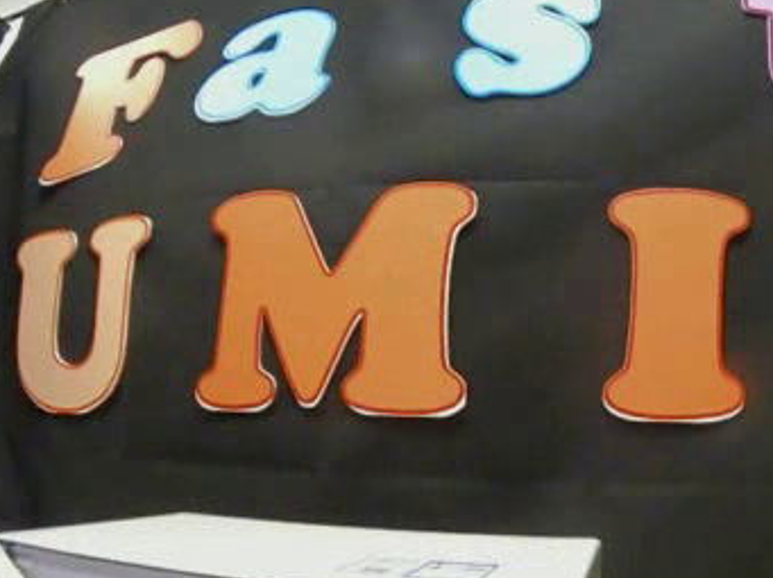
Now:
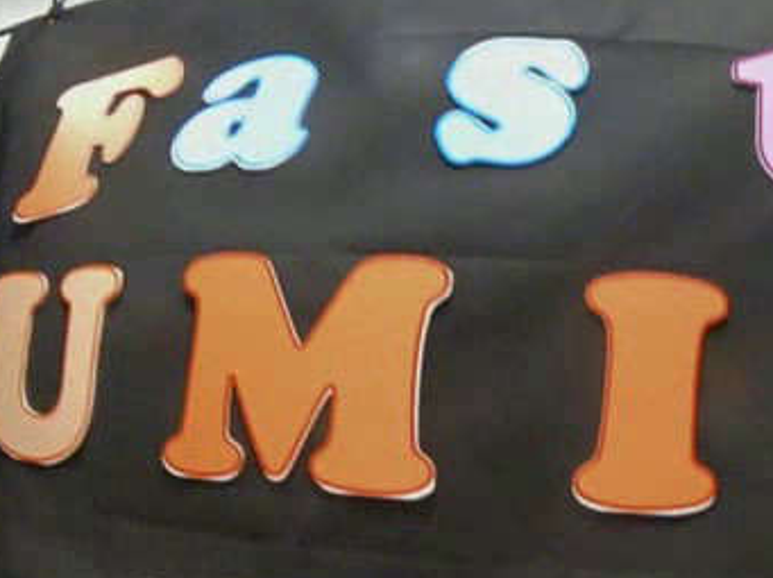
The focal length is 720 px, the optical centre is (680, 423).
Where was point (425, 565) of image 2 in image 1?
[458, 484]
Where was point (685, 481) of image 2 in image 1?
[714, 389]
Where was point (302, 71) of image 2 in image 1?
[320, 23]
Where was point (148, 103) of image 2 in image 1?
[168, 64]
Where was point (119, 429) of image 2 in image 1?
[151, 371]
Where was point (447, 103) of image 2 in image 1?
[465, 42]
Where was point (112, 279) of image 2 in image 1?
[141, 228]
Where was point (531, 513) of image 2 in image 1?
[562, 426]
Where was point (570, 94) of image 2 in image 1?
[584, 27]
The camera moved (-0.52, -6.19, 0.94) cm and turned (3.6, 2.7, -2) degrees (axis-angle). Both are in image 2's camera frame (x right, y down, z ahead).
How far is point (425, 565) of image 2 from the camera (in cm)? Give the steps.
In image 1: (458, 484)
Lens distortion: too large to triangulate
Depth ≈ 71.2 cm
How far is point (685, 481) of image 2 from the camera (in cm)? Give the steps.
In image 1: (714, 389)
Lens distortion: too large to triangulate
Depth ≈ 75.9 cm
